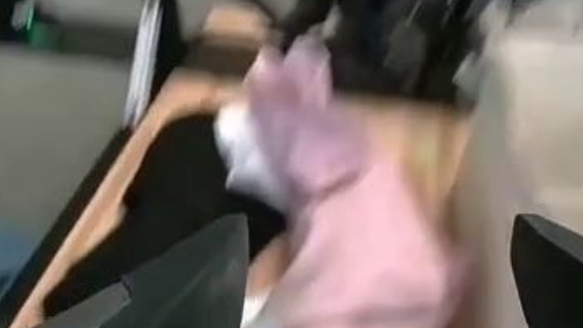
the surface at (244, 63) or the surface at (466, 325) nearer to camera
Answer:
The surface at (466, 325)
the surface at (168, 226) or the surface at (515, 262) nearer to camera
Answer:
The surface at (515, 262)
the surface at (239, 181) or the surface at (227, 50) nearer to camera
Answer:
The surface at (239, 181)
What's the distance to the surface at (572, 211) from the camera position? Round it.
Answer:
About 55 centimetres
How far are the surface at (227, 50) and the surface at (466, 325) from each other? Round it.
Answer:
About 48 centimetres
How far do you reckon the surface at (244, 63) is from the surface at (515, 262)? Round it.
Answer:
About 66 centimetres
